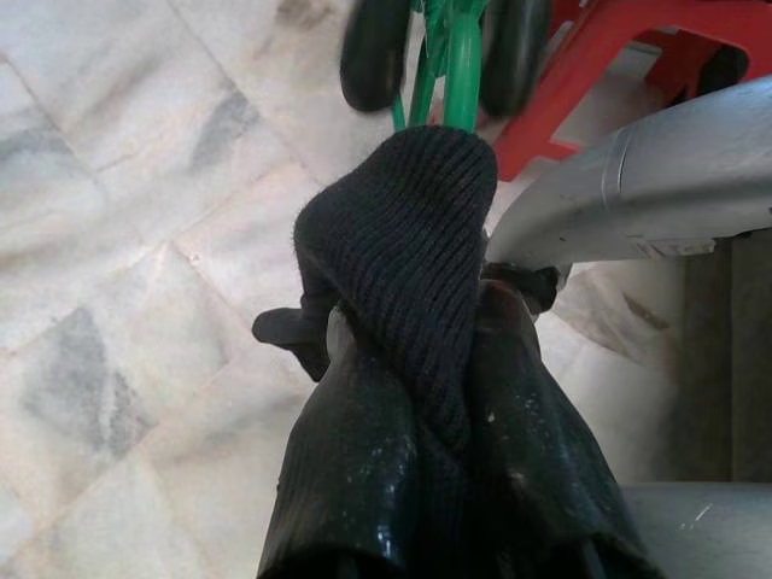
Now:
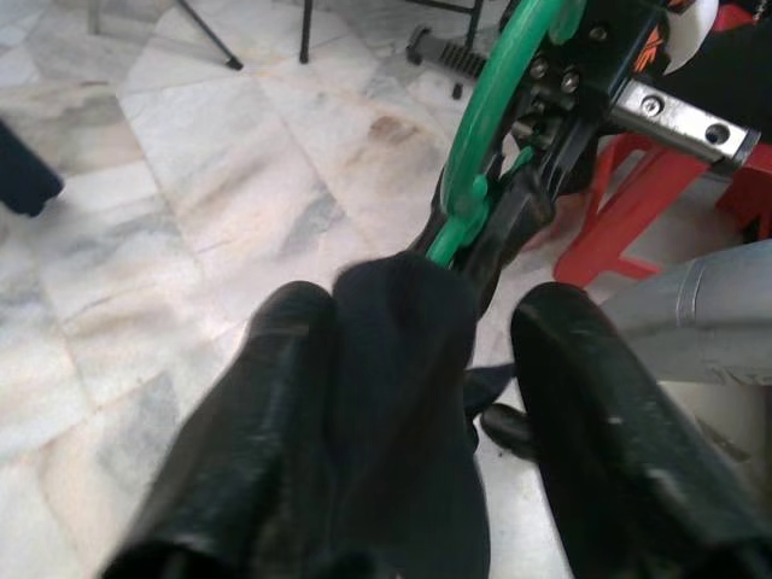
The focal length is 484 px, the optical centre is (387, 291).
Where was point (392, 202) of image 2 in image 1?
[310, 97]
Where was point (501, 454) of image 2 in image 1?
hidden
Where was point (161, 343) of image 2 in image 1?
[71, 276]
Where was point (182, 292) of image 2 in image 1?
[86, 218]
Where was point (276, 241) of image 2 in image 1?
[186, 152]
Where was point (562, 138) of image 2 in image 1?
moved
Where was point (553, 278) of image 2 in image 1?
hidden
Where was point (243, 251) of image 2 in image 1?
[148, 166]
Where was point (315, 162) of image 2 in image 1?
[218, 55]
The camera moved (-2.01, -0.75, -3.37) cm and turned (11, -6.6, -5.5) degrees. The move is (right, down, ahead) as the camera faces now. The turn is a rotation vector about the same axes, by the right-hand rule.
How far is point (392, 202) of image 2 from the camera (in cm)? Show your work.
Same point in image 1: (310, 97)
Lens distortion: small
Without the rotation = (310, 97) rotated by (-11, 6.6, 5.5) degrees = (383, 196)
Parallax in x = 383 − 392 = -9 px, too small to triangulate
Depth ≈ 101.7 cm
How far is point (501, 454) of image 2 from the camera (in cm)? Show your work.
Same point in image 1: hidden, so can't triangulate
Depth ≈ 84.6 cm
